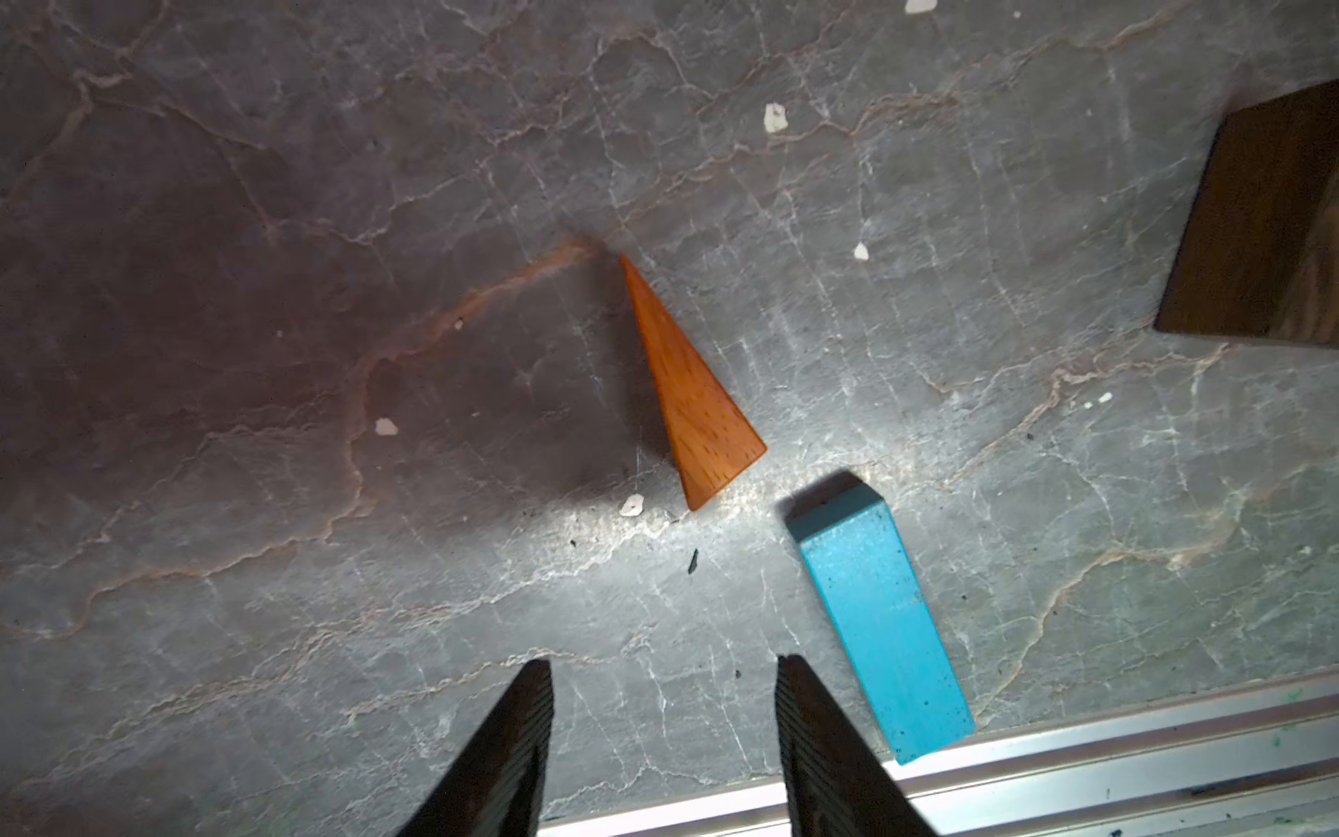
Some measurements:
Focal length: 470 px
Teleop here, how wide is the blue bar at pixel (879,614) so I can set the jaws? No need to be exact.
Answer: Around 0.03 meters across.
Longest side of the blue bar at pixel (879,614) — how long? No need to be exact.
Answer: Around 0.10 meters, longest side.
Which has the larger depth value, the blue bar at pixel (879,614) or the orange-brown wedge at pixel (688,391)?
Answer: The blue bar, I'd say.
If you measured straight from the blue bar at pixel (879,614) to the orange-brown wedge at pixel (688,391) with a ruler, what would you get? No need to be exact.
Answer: approx 0.10 meters
